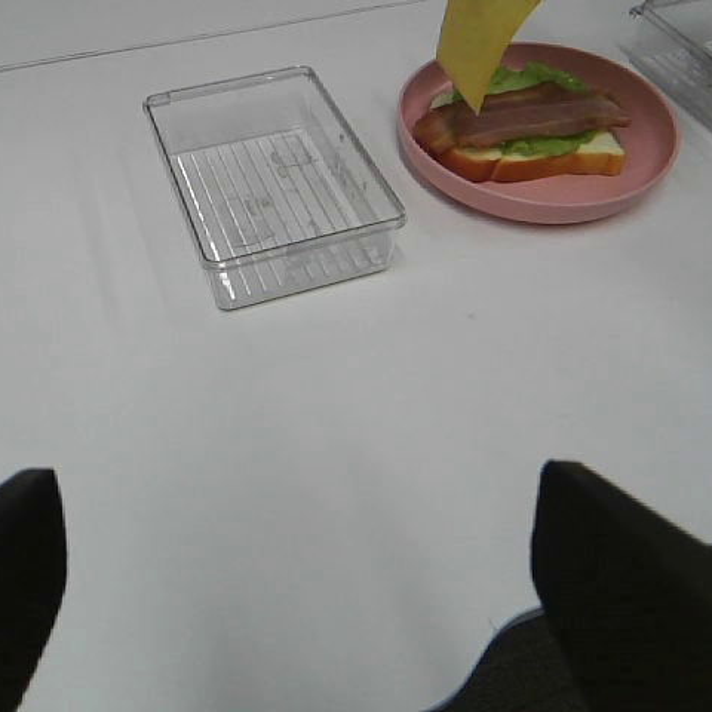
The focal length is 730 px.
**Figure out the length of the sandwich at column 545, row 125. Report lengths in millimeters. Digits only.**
163

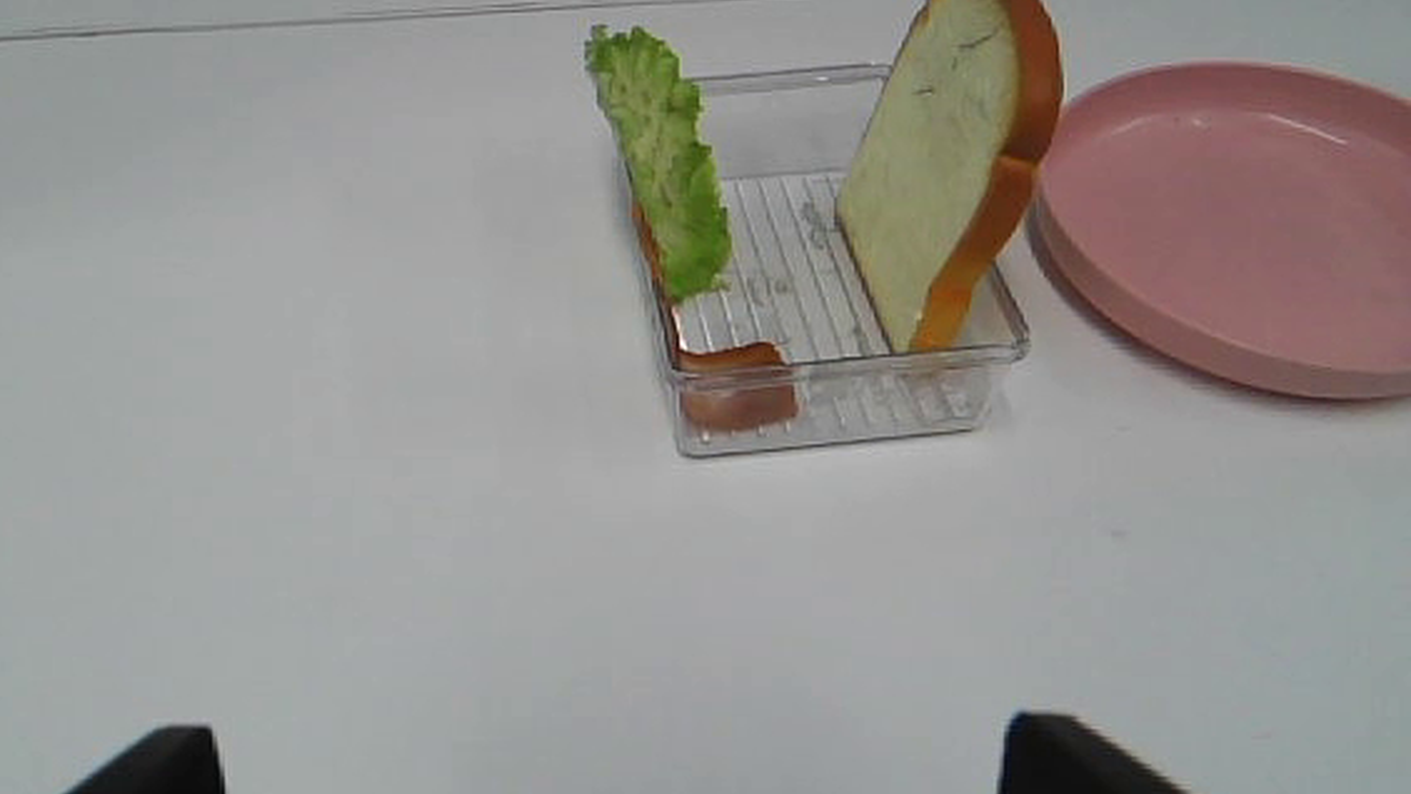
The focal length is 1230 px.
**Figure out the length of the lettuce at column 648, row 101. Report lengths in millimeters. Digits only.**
110

